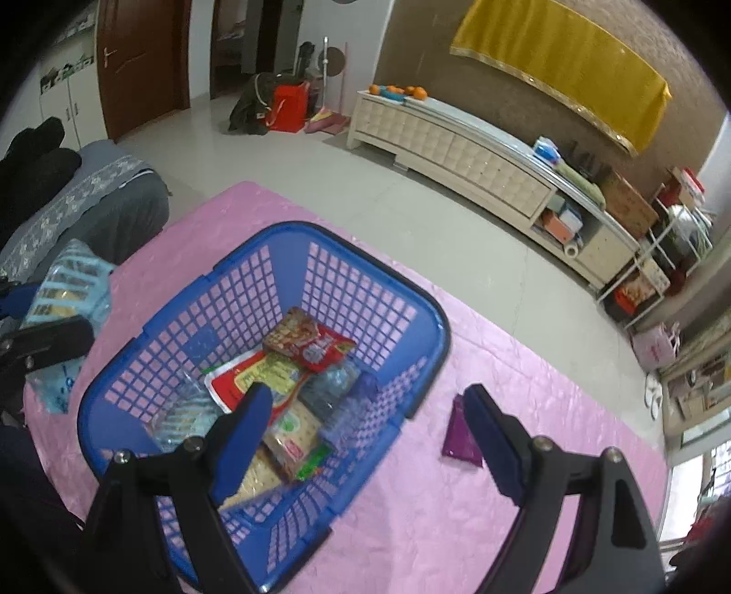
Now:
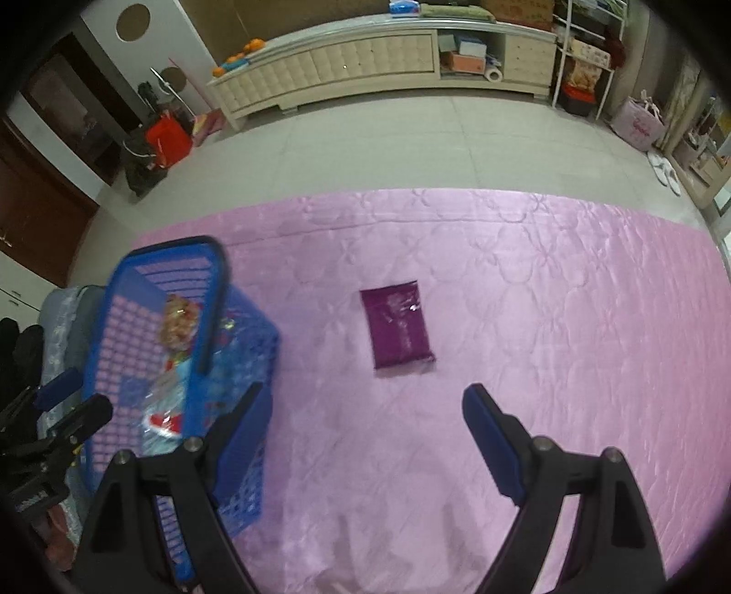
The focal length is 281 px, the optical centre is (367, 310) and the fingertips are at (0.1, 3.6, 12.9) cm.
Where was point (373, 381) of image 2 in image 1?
[435, 461]
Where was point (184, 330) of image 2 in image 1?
[291, 341]
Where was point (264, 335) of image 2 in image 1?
[371, 384]
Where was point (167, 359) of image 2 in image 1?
[259, 349]
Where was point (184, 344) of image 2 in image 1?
[288, 351]
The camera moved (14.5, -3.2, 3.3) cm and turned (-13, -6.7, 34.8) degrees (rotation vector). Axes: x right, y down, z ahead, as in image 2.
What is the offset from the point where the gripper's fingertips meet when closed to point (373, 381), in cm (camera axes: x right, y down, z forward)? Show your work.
Match in image 1: (435, 461)
Lens distortion: too large to triangulate
Depth ≈ 21.1 cm
Right of the camera = (x - centre x) * depth / focal length = (373 - 367) * 21.1 / 281 = 0.5 cm
Down from the camera = (y - centre y) * depth / focal length = (381 - 310) * 21.1 / 281 = 5.3 cm
Offset = (right, down, depth) - fingertips = (0.5, 5.3, 21.1) - (0.1, 3.6, 12.9) = (0.4, 1.7, 8.2) cm
Would the fingertips close on that exact spot? no
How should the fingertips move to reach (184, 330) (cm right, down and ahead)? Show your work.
Match in image 1: (291, 341)
Lens distortion: too large to triangulate
Depth ≈ 22.0 cm
Right of the camera ≈ -17.0 cm
Down from the camera ≈ 1.8 cm
Offset = (right, down, depth) - fingertips = (-17.0, 1.8, 22.0) - (0.1, 3.6, 12.9) = (-17.1, -1.8, 9.1) cm
Would the fingertips close on that exact spot? no
